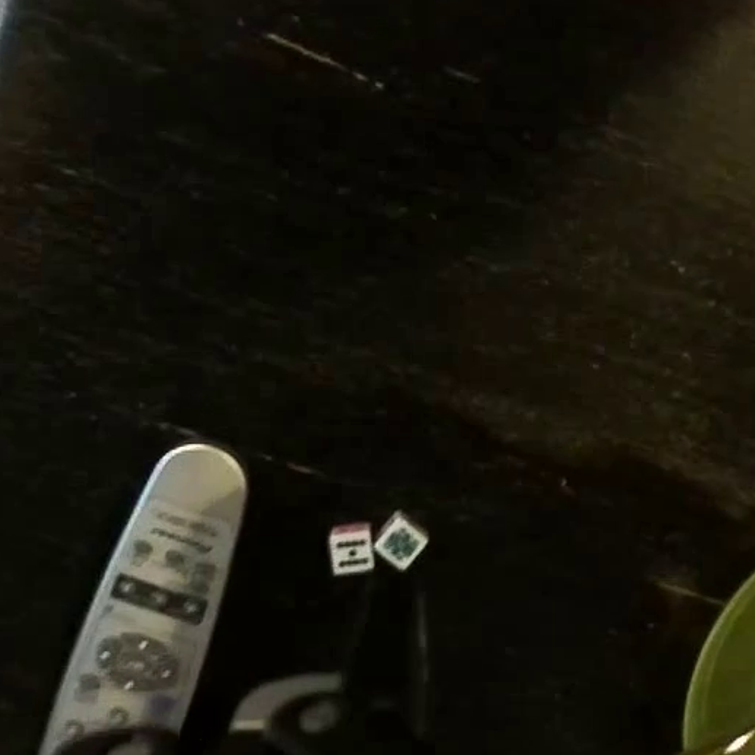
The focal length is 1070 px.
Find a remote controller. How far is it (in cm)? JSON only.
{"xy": [145, 637], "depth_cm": 41.1}
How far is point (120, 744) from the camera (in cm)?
10.7
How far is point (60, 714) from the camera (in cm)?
41.8
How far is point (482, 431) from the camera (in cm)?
43.8
